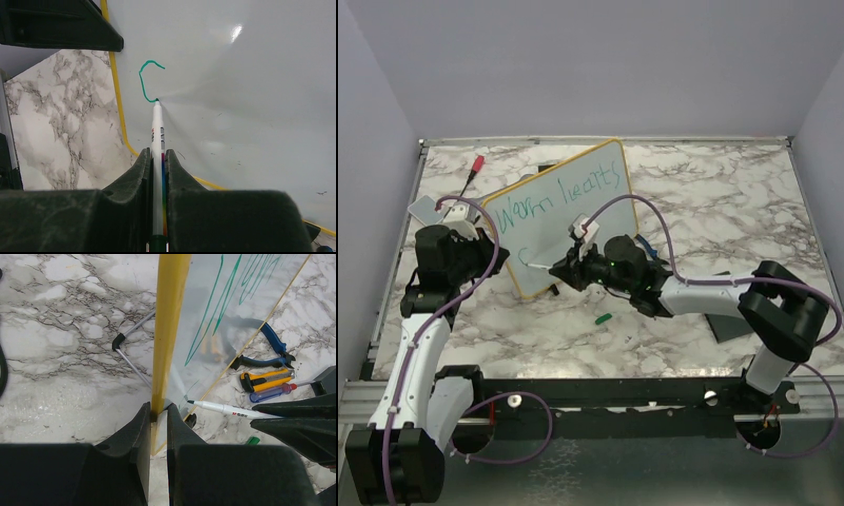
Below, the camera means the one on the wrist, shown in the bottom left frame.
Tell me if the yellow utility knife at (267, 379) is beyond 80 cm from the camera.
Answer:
no
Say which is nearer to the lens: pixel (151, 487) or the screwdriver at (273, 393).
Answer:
pixel (151, 487)
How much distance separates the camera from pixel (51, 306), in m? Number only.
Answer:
0.273
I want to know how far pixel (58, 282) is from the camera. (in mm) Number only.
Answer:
282
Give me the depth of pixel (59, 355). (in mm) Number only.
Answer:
267
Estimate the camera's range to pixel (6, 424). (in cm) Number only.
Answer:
23.2
